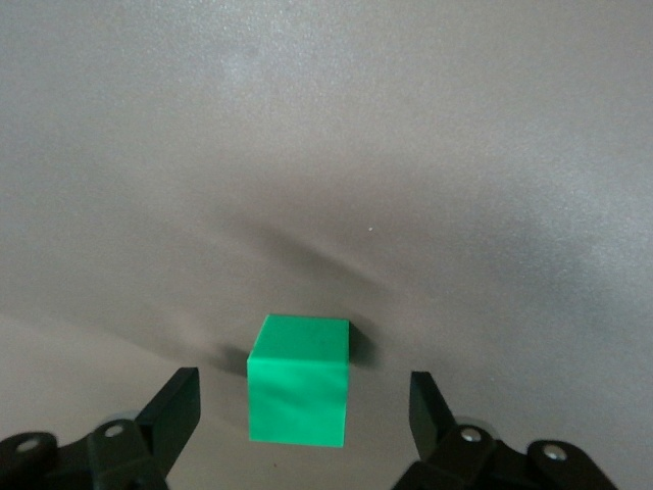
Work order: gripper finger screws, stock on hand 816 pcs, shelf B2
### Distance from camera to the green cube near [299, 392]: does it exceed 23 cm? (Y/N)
N

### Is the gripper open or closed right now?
The gripper is open, with its two fingers spread apart.

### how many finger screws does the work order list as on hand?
The work order lists 816 pcs on hand.

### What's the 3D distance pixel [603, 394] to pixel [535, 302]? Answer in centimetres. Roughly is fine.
I'd say 5 cm.

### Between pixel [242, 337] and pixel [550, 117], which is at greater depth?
The farther one is pixel [242, 337].

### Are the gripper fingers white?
No, the gripper fingers are black.

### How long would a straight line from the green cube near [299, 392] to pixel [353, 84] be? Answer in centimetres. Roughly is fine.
10 cm

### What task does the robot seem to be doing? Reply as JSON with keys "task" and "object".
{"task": "grasping", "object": "green block"}

